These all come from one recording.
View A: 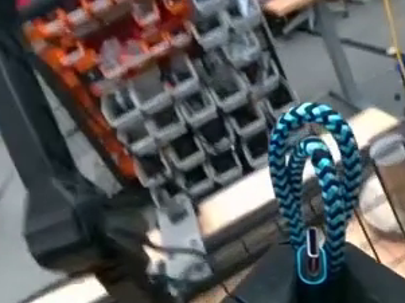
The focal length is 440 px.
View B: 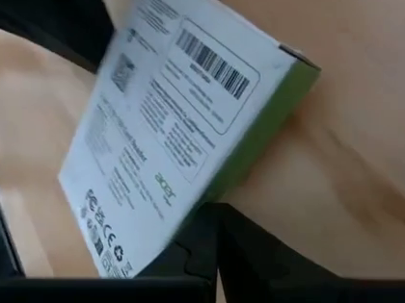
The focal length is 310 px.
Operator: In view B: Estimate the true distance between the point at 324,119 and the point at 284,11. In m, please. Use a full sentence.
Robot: The vector from the point at 324,119 to the point at 284,11 has a length of 0.04 metres.
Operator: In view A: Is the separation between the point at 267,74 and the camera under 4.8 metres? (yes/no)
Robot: yes
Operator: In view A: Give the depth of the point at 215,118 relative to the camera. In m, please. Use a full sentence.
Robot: Measured from the camera, the point at 215,118 is 2.11 metres away.
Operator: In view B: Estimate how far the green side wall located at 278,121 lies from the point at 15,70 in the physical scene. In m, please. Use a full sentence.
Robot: The vector from the point at 15,70 to the green side wall located at 278,121 has a length of 0.25 metres.
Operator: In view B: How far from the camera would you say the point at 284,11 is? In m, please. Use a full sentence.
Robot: From the lens, the point at 284,11 is about 0.11 metres away.
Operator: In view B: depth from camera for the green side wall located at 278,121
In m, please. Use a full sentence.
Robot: Looking through the camera, the green side wall located at 278,121 is about 0.10 metres away.
